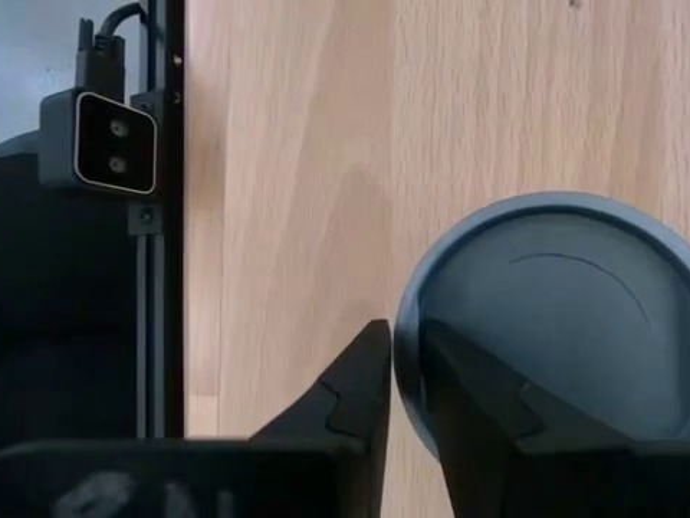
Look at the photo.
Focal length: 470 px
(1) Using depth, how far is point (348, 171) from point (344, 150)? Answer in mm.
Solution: 8 millimetres
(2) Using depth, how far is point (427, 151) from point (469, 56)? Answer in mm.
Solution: 35 millimetres
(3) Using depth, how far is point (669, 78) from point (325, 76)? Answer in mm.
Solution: 113 millimetres
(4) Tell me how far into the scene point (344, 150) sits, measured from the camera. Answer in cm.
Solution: 17 centimetres
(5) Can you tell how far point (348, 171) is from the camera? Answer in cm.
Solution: 17 centimetres
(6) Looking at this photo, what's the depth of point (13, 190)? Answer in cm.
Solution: 47 centimetres
